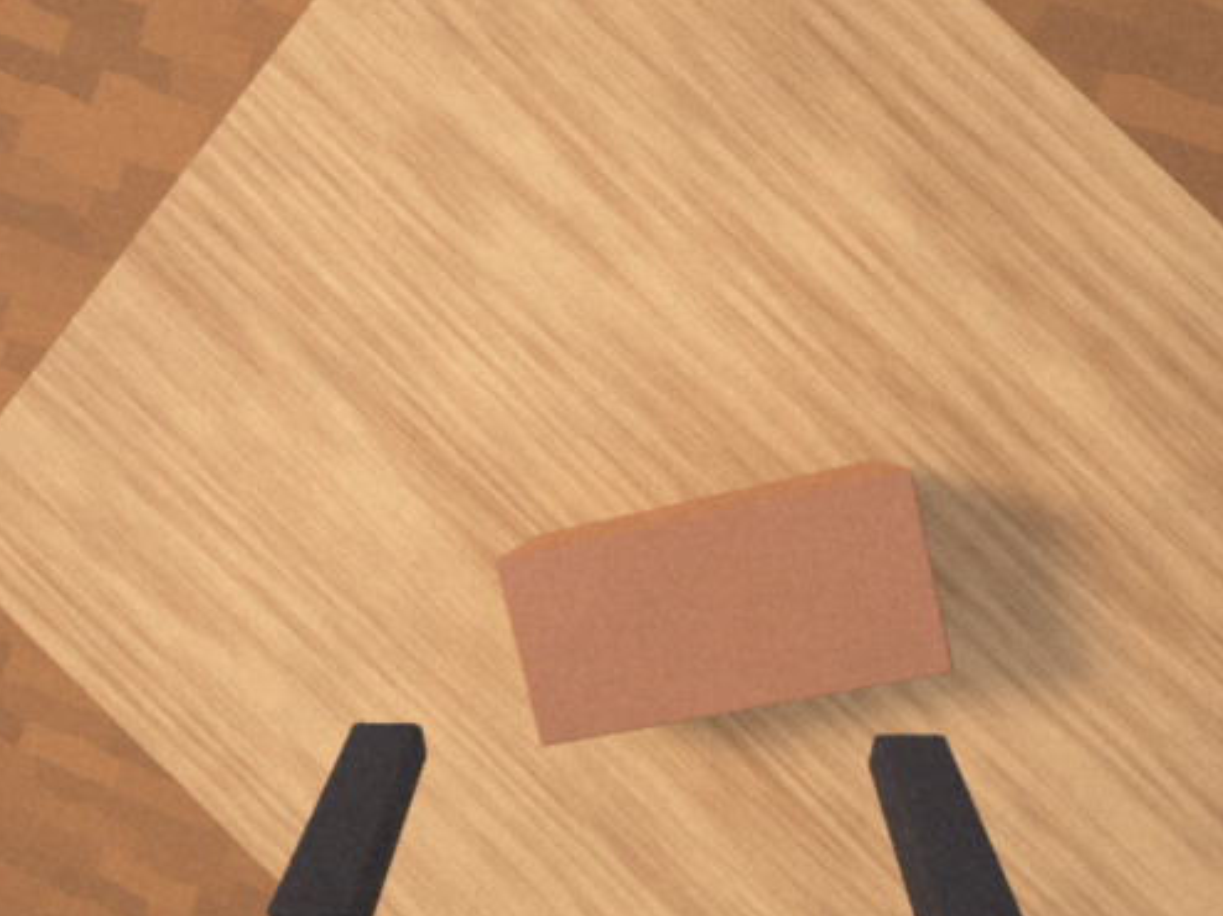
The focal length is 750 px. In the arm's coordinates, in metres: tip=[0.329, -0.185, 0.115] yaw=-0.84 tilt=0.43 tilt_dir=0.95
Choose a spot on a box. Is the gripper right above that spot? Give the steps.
Box: pixel (726, 602)
Where the gripper would land: (686, 577)
Offset right in the image ≈ 0.011 m
Offset up in the image ≈ -0.007 m
Image right, in the arm's axes = (cos(yaw), sin(yaw)) = (cos(-0.84), sin(-0.84)) = (0.667, -0.745)
Image up, in the arm's axes = (-sin(yaw), cos(yaw)) = (0.745, 0.667)
Move = offset right * image right + offset up * image up = 0.011 * (0.667, -0.745) + (-0.007) * (0.745, 0.667) = (0.002, -0.013) m
Target = tip + move = (0.329, -0.185) + (0.002, -0.013) = (0.331, -0.198) m
Distance to move = sqrt(0.002^2 + (-0.013)^2) = 0.013 m
Lined up (within 0.02 m)? 0.013 < 0.02, so yes
